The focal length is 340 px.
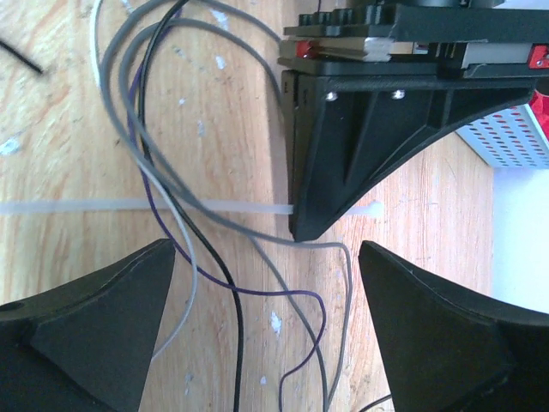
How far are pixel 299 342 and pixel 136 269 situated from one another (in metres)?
0.15

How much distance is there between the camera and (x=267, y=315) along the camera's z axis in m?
0.21

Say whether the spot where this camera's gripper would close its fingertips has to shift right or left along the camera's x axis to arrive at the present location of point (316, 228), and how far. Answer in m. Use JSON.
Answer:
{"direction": "right", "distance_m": 0.026}

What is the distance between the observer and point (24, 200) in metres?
0.13

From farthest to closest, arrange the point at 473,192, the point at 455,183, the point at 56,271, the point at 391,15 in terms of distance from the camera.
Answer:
the point at 473,192 > the point at 455,183 > the point at 56,271 > the point at 391,15

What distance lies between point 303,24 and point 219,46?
0.175 feet

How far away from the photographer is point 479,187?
0.47m

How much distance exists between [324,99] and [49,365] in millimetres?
112

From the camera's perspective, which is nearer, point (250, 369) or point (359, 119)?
point (359, 119)

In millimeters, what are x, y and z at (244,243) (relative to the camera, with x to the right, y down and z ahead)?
(-19, 21, 198)

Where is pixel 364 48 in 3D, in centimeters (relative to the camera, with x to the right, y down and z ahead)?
(2.6, -4.8, 10.1)

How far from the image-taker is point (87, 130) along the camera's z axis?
0.14 metres

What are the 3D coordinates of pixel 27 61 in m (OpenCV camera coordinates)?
(-0.095, -0.056, 0.127)

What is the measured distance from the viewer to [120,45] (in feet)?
0.49

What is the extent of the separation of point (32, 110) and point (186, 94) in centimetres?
6.8

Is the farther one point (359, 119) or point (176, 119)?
point (176, 119)

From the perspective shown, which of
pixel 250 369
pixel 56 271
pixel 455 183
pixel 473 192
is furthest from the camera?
pixel 473 192

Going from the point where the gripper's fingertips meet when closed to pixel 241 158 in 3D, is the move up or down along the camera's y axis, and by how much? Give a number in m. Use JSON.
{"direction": "up", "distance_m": 0.047}

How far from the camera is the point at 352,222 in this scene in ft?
0.88

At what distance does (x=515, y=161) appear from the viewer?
441mm

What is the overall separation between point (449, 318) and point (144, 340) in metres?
0.10

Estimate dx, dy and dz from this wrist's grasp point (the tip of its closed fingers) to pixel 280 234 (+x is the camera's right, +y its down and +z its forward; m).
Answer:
(0.008, -0.001, 0.068)

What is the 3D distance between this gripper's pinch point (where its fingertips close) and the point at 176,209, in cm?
5.2

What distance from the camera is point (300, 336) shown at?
0.763 feet

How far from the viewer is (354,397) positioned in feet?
0.91

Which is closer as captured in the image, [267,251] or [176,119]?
[176,119]

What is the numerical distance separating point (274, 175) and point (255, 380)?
5.02 inches
